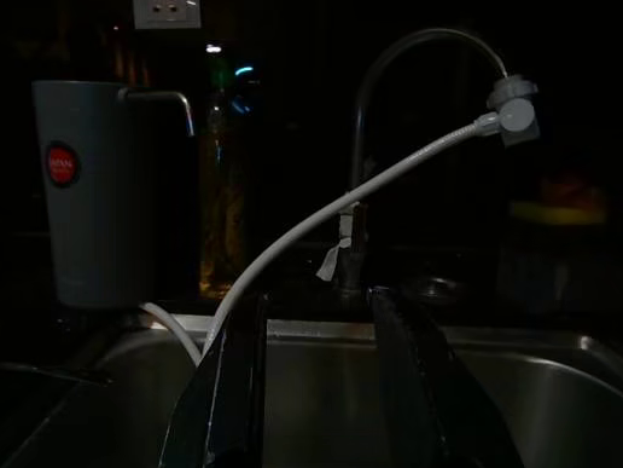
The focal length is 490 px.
Operator: distance from camera to the point at (453, 138)? Use a full sentence.
Robot: The depth of the point at (453, 138) is 46.0 centimeters.
Operator: distance from camera to the point at (141, 220)? Use a full sentence.
Robot: The depth of the point at (141, 220) is 51.9 centimeters.
Operator: distance from camera to the curved tap @ (406, 42)? Use a full sentence.
Robot: The depth of the curved tap @ (406, 42) is 49.4 centimeters.
Operator: distance from camera to the point at (83, 122)? Use a full sentence.
Robot: The depth of the point at (83, 122) is 46.8 centimeters.
Operator: distance from camera to the point at (105, 175)? Use a full sentence.
Robot: The depth of the point at (105, 175) is 48.5 centimeters.
Operator: distance from camera to the point at (611, 440)? Use a full sentence.
Robot: The depth of the point at (611, 440) is 45.1 centimeters.
Operator: how far apart the point at (453, 138) and the curved tap @ (406, 42)
Use a full sentence.
Robot: The straight-line distance between the point at (453, 138) and the curved tap @ (406, 42) is 11.4 centimeters.
